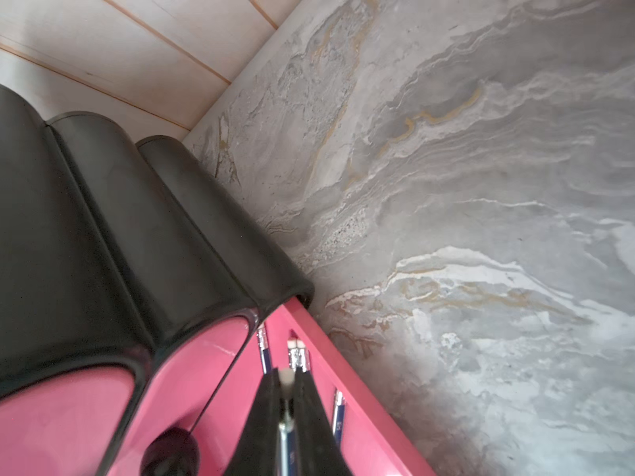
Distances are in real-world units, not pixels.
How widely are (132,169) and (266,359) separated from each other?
156mm

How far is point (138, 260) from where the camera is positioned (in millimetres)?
114

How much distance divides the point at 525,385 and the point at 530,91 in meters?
0.134

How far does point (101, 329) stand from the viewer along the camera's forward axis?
0.074 metres

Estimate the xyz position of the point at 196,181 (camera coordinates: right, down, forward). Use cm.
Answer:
(-9.5, -4.1, 19.7)

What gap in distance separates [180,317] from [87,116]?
0.182m

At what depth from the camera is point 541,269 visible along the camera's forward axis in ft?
0.459

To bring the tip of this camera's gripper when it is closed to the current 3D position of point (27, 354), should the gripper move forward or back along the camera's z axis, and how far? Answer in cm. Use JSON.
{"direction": "back", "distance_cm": 3.8}

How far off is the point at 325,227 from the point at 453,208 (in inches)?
3.22

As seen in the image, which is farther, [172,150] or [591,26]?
[172,150]

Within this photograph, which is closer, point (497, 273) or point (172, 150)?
point (497, 273)

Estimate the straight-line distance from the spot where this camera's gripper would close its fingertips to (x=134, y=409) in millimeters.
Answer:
66

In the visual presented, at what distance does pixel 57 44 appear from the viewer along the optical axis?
0.185 meters

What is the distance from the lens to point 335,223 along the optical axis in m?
0.194

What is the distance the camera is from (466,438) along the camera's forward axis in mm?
156

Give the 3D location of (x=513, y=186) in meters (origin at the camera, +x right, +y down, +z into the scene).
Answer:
(0.097, -0.024, 0.144)

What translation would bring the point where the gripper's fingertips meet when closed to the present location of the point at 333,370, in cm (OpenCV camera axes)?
(1.8, 2.0, 5.8)

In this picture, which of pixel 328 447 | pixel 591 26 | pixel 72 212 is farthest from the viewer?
pixel 591 26

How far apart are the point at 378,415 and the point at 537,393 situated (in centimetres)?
7.6

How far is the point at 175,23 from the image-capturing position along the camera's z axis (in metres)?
0.208

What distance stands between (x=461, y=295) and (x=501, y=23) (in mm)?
133

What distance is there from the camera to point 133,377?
0.285 ft

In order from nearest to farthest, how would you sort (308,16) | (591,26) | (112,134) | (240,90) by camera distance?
(591,26) → (112,134) → (308,16) → (240,90)

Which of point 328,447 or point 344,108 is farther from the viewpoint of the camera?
point 344,108

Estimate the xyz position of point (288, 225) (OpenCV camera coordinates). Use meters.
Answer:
(-0.025, -0.010, 0.215)

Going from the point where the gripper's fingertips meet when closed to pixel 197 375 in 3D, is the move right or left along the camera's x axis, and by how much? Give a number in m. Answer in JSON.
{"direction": "left", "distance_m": 0.049}

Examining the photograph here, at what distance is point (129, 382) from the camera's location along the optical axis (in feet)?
0.284
